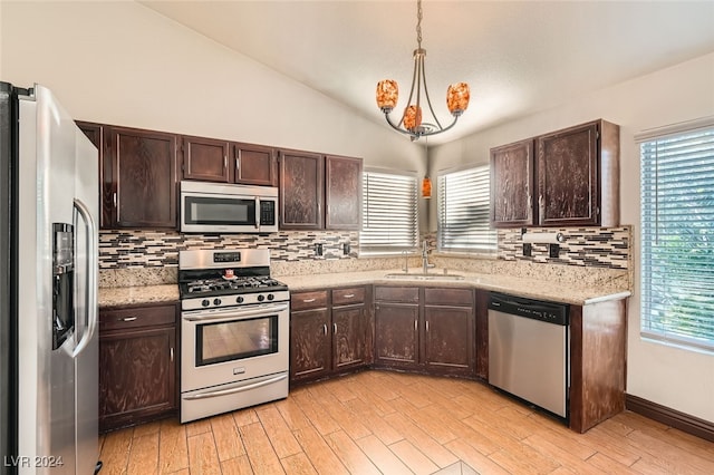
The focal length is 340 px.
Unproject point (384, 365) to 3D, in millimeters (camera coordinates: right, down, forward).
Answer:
(278, 1298, 3424)

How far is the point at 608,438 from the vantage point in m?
2.31

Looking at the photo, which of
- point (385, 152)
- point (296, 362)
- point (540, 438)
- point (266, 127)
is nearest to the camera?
point (540, 438)

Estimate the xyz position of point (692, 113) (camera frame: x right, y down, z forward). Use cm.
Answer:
(235, -87, 236)

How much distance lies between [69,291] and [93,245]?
387 mm

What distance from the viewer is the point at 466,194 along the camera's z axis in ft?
13.6

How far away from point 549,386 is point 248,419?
229 centimetres

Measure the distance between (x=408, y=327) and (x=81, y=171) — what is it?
2.80m

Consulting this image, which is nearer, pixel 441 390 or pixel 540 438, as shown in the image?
pixel 540 438

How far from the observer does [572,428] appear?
2396 mm

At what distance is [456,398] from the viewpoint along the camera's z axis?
9.42 feet

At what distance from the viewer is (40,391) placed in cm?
115

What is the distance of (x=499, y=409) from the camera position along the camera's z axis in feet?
8.82

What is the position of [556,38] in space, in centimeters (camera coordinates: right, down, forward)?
(138, -138, 233)

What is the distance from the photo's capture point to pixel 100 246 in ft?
9.13

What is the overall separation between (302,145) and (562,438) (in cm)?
343

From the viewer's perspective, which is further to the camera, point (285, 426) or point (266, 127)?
point (266, 127)

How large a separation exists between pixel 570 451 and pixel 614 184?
6.50 ft

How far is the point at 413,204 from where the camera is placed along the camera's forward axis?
455cm

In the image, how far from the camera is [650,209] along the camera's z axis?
2.59 m

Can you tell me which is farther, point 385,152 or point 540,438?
point 385,152

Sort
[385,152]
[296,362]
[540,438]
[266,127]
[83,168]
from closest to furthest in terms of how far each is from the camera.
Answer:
[83,168]
[540,438]
[296,362]
[266,127]
[385,152]

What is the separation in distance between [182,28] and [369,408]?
3.74 metres
